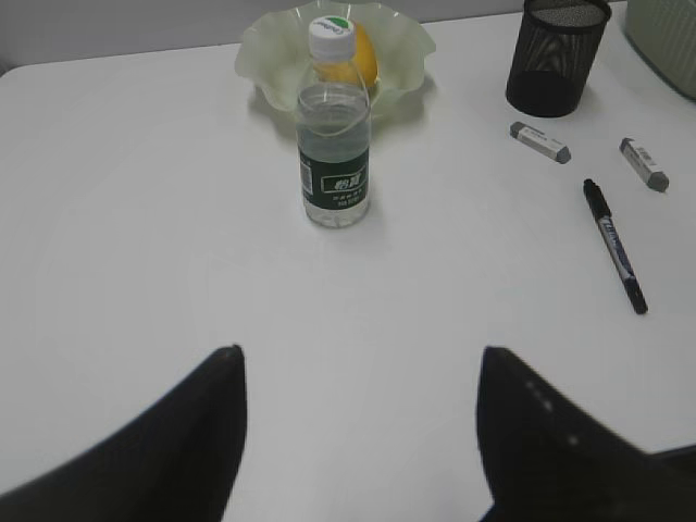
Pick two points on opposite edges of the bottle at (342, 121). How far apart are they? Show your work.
Physical size ≈ 5.6 cm
Edge pixels: (296, 121), (370, 121)
Size in the image = 370 − 296 = 74 px
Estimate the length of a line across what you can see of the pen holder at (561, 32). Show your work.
Physical size ≈ 7.4 cm
Edge pixels: (516, 47), (592, 63)
Size in the image = √((592 − 516)² + (63 − 47)²) = 78 px
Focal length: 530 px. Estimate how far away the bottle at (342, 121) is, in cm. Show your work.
Distance from the camera = focal length × physical size / size in the image = 530 × 5.6 / 74 = 40.1 cm
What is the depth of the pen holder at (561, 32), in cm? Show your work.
Distance from the camera = focal length × physical size / size in the image = 530 × 7.4 / 78 = 50.3 cm
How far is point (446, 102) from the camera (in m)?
0.588
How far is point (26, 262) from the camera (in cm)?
45.0
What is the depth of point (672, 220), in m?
0.468
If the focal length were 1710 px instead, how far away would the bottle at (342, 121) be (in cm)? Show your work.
Distance from the camera = focal length × physical size / size in the image = 1710 × 5.6 / 74 = 129.4 cm
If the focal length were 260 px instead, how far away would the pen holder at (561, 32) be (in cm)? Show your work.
Distance from the camera = focal length × physical size / size in the image = 260 × 7.4 / 78 = 24.7 cm
